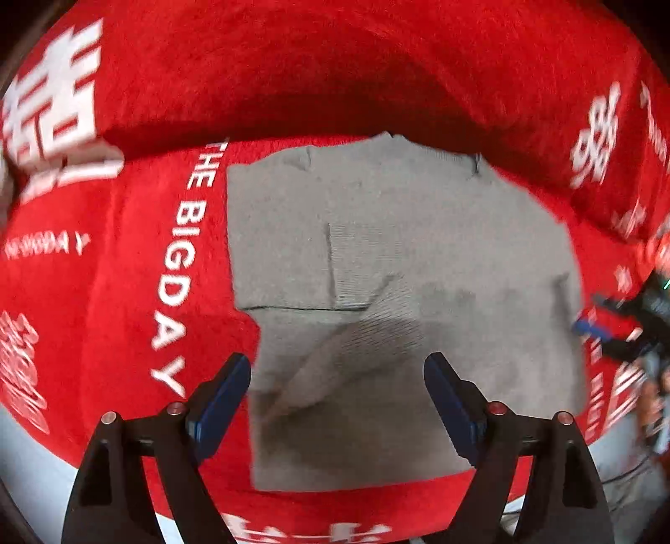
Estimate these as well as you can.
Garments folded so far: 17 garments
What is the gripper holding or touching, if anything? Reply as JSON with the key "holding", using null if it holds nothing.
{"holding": null}
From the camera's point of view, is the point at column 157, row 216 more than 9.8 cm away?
Yes
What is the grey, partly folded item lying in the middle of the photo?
It is a piece of clothing that looks like a knitted sweater.
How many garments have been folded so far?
17 garments
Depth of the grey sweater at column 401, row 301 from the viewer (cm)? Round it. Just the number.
22
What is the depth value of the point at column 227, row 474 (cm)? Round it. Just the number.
17
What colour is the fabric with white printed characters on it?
Red
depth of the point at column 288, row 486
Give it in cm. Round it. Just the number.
17
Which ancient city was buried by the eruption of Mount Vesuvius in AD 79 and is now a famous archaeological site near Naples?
Pompeii
